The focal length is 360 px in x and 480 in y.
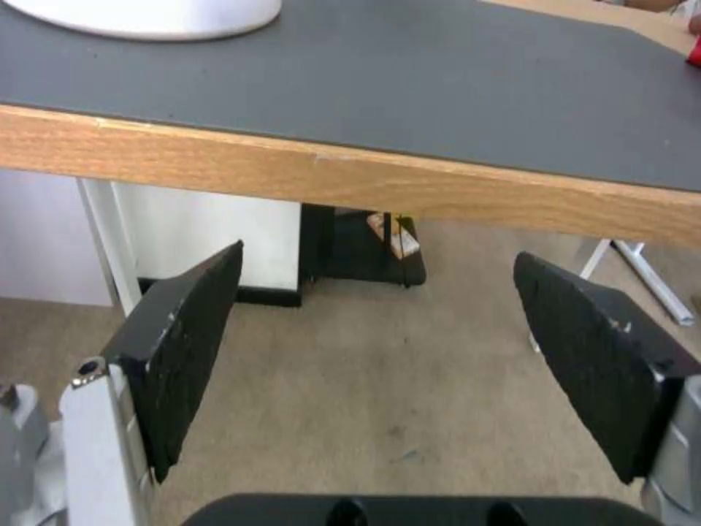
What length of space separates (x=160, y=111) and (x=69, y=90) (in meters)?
0.043

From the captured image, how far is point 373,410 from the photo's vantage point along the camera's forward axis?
93.7 centimetres

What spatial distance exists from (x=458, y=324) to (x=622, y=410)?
3.740 ft

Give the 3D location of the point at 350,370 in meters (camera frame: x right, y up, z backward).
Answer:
(0.009, -0.220, -1.007)

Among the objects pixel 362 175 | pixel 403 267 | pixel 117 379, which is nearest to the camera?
pixel 117 379

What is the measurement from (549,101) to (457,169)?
12.8cm

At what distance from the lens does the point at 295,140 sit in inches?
6.51

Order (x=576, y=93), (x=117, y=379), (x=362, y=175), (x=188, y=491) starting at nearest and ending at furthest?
(x=117, y=379) → (x=362, y=175) → (x=576, y=93) → (x=188, y=491)

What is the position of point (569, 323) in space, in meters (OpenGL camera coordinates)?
(0.061, -0.012, -0.096)

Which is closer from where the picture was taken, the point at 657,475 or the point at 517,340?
the point at 657,475

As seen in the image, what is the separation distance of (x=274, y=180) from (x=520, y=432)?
3.282 ft

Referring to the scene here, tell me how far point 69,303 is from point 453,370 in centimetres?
113.4

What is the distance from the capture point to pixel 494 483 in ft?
2.819

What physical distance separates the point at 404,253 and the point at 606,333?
1197mm

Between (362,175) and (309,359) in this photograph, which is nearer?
(362,175)

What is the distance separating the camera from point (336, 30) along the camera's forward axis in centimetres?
28.2

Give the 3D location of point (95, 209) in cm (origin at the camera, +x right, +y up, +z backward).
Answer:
(-59.7, 10.2, -84.0)

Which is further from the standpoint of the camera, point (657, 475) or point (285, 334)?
point (285, 334)

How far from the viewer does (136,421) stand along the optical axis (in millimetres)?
76

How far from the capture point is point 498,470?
0.882 m

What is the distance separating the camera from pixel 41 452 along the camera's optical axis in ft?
0.243

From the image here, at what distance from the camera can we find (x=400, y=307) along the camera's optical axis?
1.179 m

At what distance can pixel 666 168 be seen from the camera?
0.665 feet
